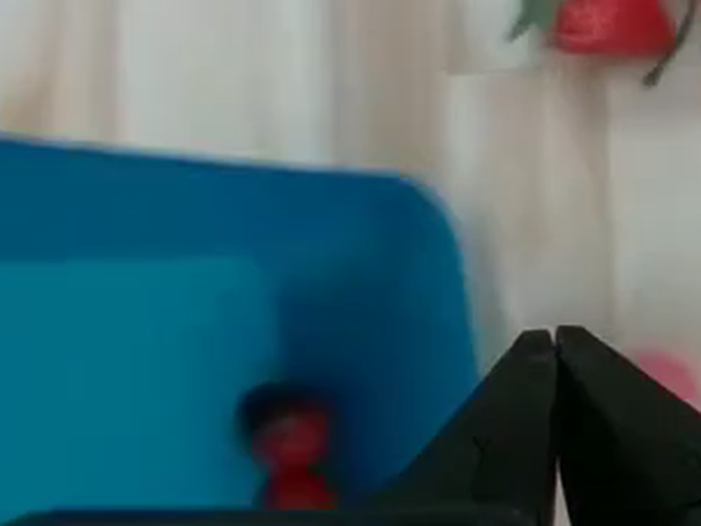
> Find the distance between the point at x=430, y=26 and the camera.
20.9 cm.
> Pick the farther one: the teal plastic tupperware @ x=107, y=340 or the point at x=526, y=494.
The teal plastic tupperware @ x=107, y=340.
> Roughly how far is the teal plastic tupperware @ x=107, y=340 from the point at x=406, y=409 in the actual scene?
8.9 cm.
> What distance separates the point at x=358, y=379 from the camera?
21.2 cm.
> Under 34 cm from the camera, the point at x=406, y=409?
Yes.
